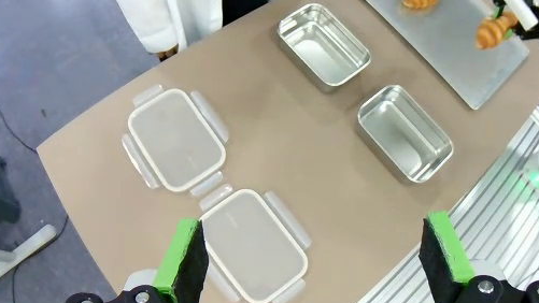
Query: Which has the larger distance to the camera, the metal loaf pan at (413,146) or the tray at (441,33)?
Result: The tray.
